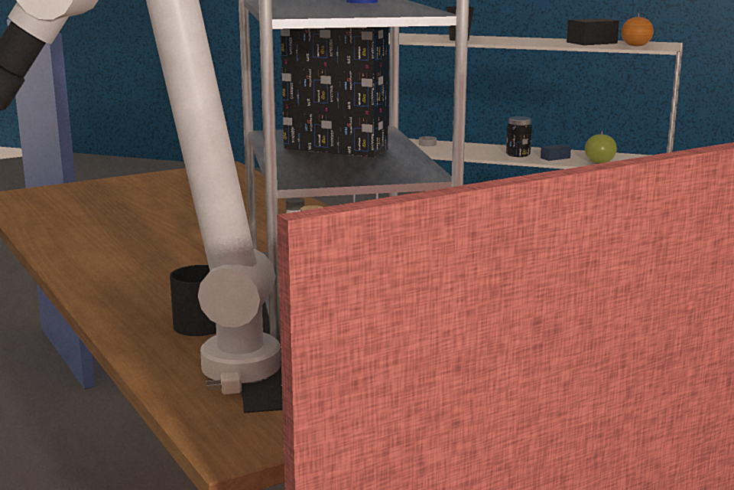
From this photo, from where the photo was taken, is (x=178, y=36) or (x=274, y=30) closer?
(x=178, y=36)

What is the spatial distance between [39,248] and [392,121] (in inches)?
27.94

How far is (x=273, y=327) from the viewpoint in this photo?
1.355m

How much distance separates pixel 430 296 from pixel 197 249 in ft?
3.465

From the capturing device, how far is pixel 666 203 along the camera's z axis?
96.1cm

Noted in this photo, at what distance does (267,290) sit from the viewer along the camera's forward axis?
1.278m

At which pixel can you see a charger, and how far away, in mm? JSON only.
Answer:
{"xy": [226, 383], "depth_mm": 1239}

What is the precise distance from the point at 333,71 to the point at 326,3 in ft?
0.381

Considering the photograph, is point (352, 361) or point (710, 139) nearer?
point (352, 361)

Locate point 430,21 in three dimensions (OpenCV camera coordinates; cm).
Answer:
(8.3, -29.4, 127.3)

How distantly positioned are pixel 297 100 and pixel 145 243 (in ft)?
1.683

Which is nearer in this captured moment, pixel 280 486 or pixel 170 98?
pixel 170 98

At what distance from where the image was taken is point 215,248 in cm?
124.1

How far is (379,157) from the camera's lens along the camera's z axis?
4.897 feet

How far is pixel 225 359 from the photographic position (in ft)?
4.155

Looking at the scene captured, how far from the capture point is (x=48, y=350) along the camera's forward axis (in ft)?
9.789

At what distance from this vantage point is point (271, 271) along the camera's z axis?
1309mm

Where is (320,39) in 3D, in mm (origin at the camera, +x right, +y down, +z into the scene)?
(-70, -312, 1471)
